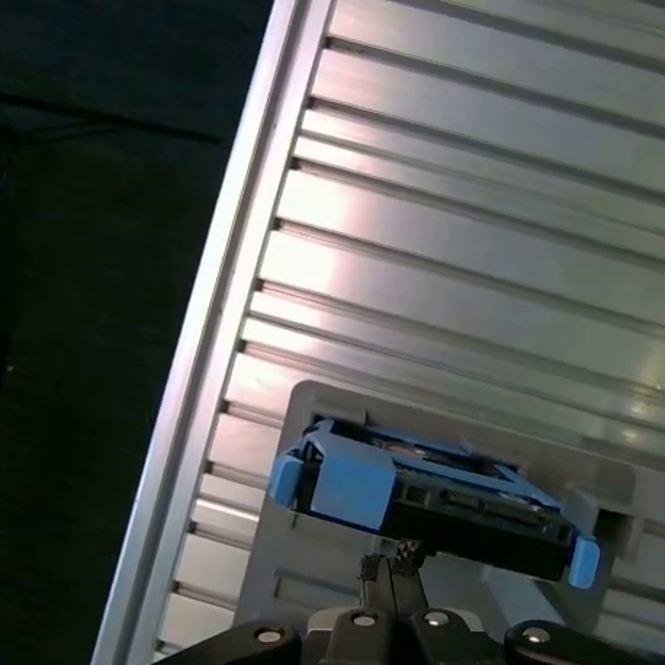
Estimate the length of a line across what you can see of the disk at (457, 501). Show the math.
Physical size ≈ 11.4 cm
Opposite edges: (280, 455), (595, 538)
Apparent size = √((595 − 280)² + (538 − 455)²) = 326 px
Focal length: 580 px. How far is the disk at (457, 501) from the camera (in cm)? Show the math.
Distance = focal length × physical size / apparent size = 580 × 11.4 / 326 = 20.3 cm
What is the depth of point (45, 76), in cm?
119.4
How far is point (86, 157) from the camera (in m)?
1.18
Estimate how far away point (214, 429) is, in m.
0.36
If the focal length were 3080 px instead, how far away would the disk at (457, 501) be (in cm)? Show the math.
Distance = focal length × physical size / apparent size = 3080 × 11.4 / 326 = 107.7 cm
